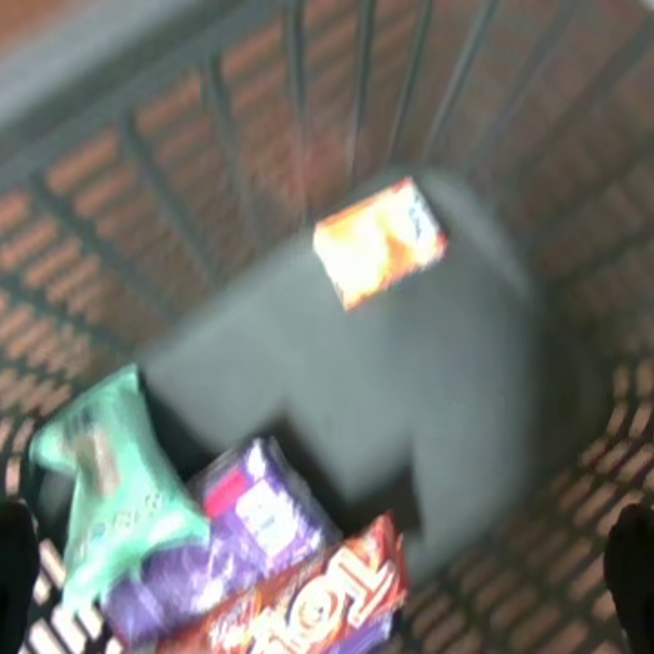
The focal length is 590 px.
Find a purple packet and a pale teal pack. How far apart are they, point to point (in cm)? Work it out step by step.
Purple packet: at (273, 527), depth ≈ 34.0 cm
Pale teal pack: at (137, 516), depth ≈ 32.5 cm
Difference in the image plane ≈ 7.5 cm
Depth difference = 34.0 - 32.5 = 1.5 cm
Total distance = √(difference in the image plane² + depth difference²) = √(7.5² + 1.5²) = 7.6 cm
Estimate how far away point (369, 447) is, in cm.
39.1
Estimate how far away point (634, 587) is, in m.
0.087
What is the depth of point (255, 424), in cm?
39.3
